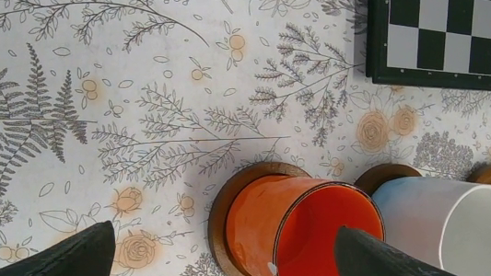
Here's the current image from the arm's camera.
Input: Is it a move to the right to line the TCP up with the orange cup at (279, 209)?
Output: Yes.
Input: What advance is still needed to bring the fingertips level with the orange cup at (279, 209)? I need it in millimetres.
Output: Approx. 65 millimetres.
